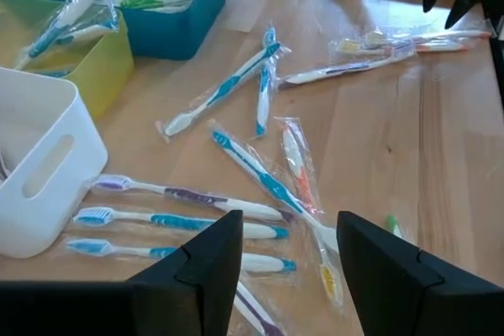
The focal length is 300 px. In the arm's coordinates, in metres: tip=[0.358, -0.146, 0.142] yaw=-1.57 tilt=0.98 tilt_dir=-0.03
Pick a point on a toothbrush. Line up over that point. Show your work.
Toothbrush: at (110, 182)
Spot straight below the gripper: (266, 308)
Error right in the image ≈ -0.144 m
Error up in the image ≈ 0.107 m
Image right, in the arm's axes = (cos(yaw), sin(yaw)) = (cos(-1.57), sin(-1.57)) = (0.001, -1.000)
Image up, in the arm's axes = (-sin(yaw), cos(yaw)) = (1.000, 0.001)
Move = error right × image right + error up × image up = -0.144 × (0.001, -1.000) + 0.107 × (1.000, 0.001) = (0.107, 0.144) m
Goal = tip + move = (0.358, -0.146) + (0.107, 0.144) = (0.465, -0.002) m
Distance to move = √(0.107² + 0.144²) = 0.179 m
Lined up to begin with (within 0.02 m)? 0.179 ≥ 0.02, so no
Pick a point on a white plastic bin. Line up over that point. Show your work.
White plastic bin: at (27, 105)
Spot straight below the gripper: (266, 308)
Error right in the image ≈ -0.234 m
Error up in the image ≈ 0.174 m
Image right, in the arm's axes = (cos(yaw), sin(yaw)) = (cos(-1.57), sin(-1.57)) = (0.001, -1.000)
Image up, in the arm's axes = (-sin(yaw), cos(yaw)) = (1.000, 0.001)
Move = error right × image right + error up × image up = -0.234 × (0.001, -1.000) + 0.174 × (1.000, 0.001) = (0.174, 0.234) m
Goal = tip + move = (0.358, -0.146) + (0.174, 0.234) = (0.532, 0.088) m
Distance to move = √(0.174² + 0.234²) = 0.292 m
Lined up to begin with (within 0.02 m)? 0.292 ≥ 0.02, so no
